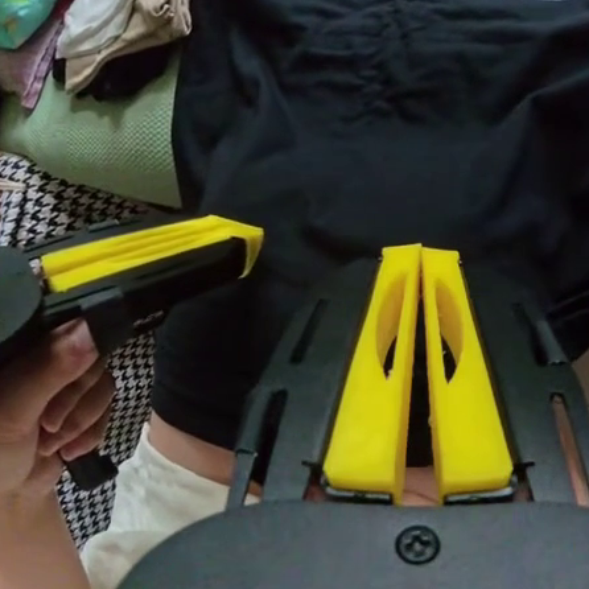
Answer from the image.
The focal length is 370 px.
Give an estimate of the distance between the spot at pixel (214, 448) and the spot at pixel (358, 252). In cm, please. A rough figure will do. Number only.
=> 22
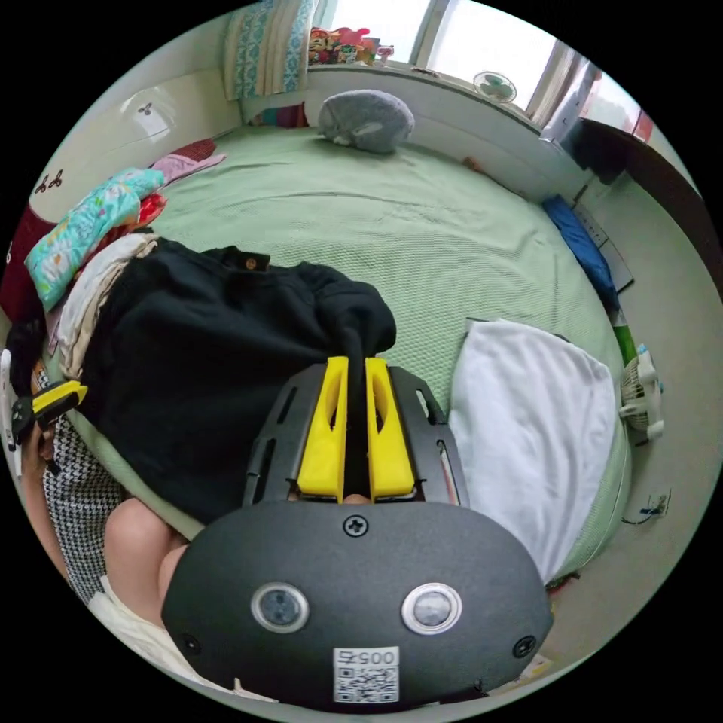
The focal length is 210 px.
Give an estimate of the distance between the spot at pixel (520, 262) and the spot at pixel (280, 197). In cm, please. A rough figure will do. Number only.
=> 68
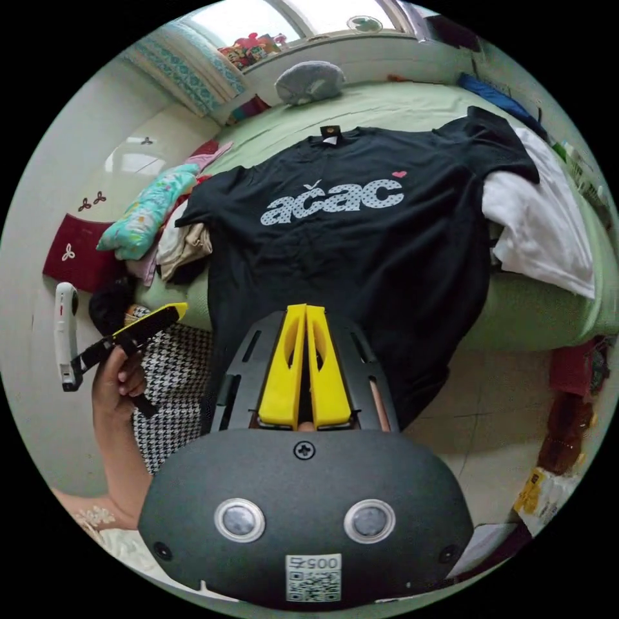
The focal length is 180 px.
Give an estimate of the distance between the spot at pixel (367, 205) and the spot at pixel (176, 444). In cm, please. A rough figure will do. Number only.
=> 117
